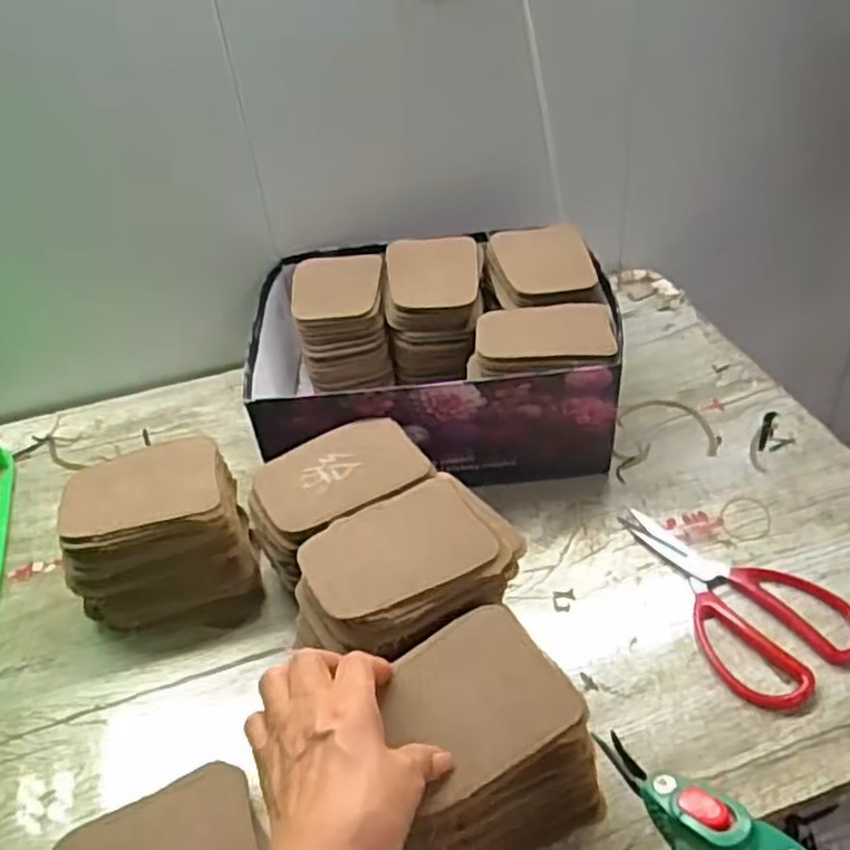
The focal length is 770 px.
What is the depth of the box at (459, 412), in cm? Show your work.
Edges: (247, 355), (620, 376)
Real span ≈ 36.1 cm
Span in the image = √((620 - 247)² + (376 - 355)²) = 374 px
Distance = focal length · real span / span in the image = 770 · 36.1 / 374 = 74.3 cm
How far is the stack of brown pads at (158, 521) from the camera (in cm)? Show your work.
Edges: (58, 538), (253, 539)
Real span ≈ 15.5 cm
Span in the image = √((253 - 58)² + (539 - 538)²) = 195 px
Distance = focal length · real span / span in the image = 770 · 15.5 / 195 = 61.2 cm
